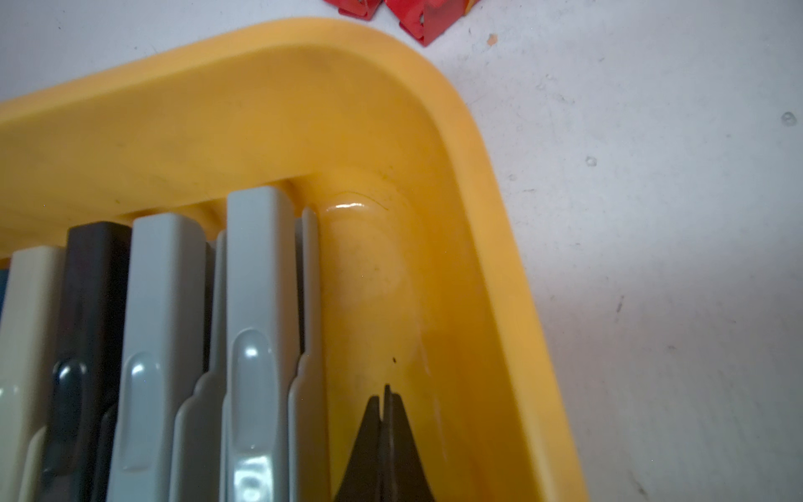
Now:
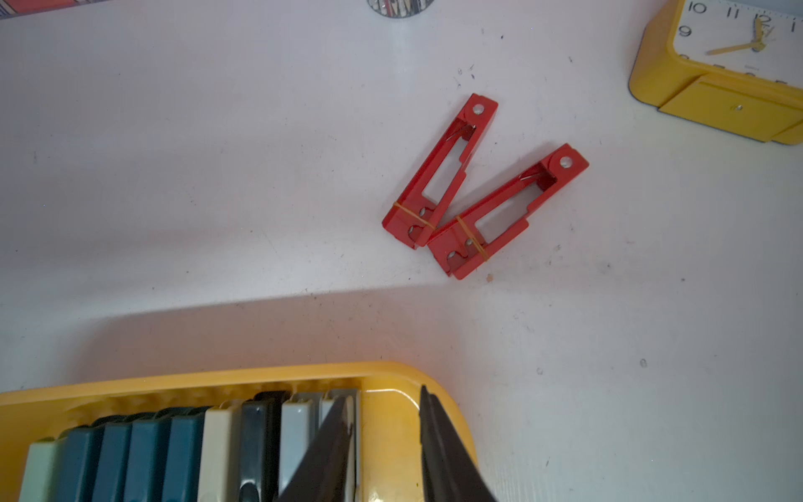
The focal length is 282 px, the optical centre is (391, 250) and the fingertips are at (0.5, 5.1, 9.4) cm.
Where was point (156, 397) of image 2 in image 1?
out of view
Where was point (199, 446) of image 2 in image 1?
[2, 311]
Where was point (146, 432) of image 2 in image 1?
out of view
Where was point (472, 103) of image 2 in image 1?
out of view
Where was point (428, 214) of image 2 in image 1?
out of view
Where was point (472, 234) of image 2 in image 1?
out of view
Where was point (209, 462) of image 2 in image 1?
[9, 334]
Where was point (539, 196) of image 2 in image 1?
out of view
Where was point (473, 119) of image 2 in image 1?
out of view
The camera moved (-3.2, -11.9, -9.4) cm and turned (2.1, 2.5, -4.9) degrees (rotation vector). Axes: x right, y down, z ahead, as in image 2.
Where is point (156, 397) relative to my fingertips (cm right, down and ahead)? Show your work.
Match in image 1: out of view, so can't triangulate
Depth ≈ 23.1 cm
Right of the camera ≈ -19.2 cm
Down from the camera ≈ 11.2 cm
Offset = (right, down, depth) - fingertips = (-19.2, 11.2, 23.1) - (0.5, 5.1, 9.4) = (-19.7, 6.1, 13.7) cm
Is that point where the fingertips would close? no
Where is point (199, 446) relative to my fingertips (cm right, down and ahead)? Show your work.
Match in image 1: (2, 311)
Lens distortion: small
Corrected for the turn = (2, 311) rotated by (-2.1, -2.5, 4.9) degrees = (-44, 290)
Shift in x = -44 - 199 = -243 px
Pixels from centre = -44 - 391 = -435 px
Depth = (focal length × move right - pixels from centre × move ahead) / shift = (282 × (-3.2) - (-435) × (-9.4)) / (-243) = (-902.4 - 4089) / (-243) = -4991.4 / (-243) = 20.5 cm
Right of the camera ≈ -13.9 cm
Down from the camera ≈ 13.4 cm
Offset = (right, down, depth) - fingertips = (-13.9, 13.4, 20.5) - (0.5, 5.1, 9.4) = (-14.4, 8.3, 11.1) cm
Is that point where the fingertips would close? no
